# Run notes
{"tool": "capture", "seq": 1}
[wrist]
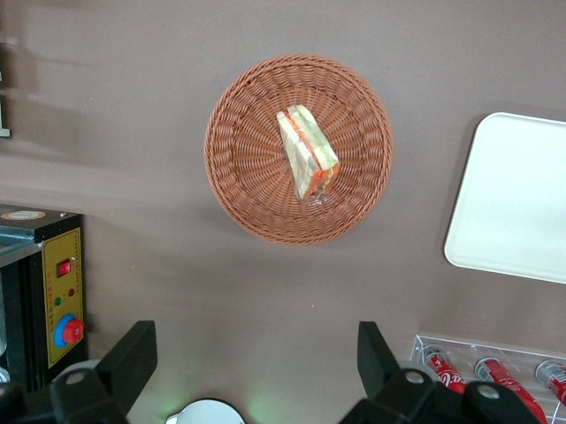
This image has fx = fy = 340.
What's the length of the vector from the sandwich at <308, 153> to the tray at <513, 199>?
375 mm
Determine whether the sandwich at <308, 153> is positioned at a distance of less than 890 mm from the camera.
yes
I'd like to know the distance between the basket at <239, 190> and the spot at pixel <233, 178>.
22 mm
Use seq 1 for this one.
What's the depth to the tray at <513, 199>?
578 mm
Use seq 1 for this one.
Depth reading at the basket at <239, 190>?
586 mm
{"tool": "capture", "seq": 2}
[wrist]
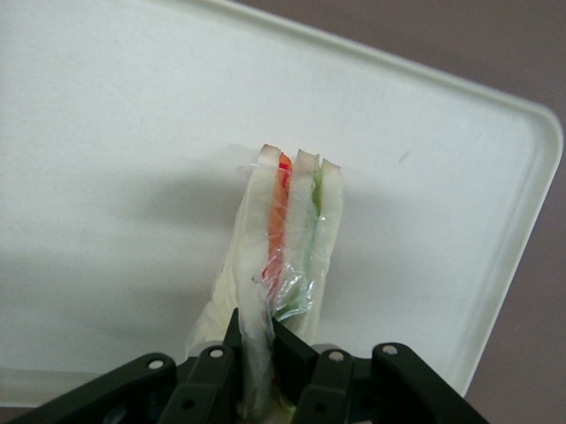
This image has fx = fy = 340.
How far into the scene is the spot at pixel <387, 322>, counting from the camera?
262 mm
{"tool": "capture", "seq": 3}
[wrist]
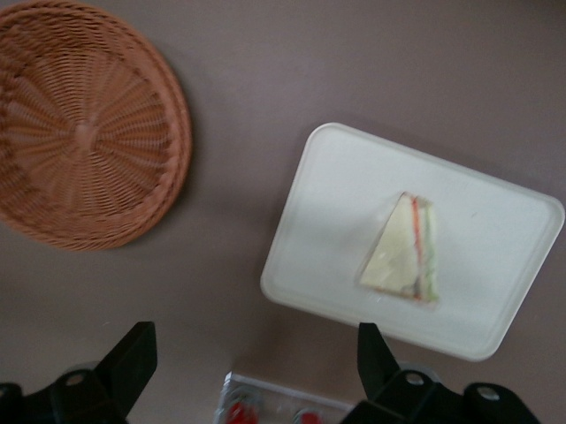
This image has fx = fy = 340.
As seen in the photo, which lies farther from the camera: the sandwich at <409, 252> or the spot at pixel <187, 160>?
the sandwich at <409, 252>
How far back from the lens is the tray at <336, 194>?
473 mm
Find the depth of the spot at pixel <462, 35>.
434 mm
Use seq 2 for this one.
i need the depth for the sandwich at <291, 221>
147 mm
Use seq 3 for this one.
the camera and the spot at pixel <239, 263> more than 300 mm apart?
yes
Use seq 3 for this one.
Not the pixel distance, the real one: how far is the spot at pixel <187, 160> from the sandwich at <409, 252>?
327 mm
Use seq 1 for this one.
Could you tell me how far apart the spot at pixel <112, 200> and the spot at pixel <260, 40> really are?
381 mm
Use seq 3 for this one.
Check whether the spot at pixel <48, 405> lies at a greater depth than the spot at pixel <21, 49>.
no
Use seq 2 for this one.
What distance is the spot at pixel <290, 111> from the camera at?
213 mm
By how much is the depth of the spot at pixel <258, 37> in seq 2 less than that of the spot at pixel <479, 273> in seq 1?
412 mm
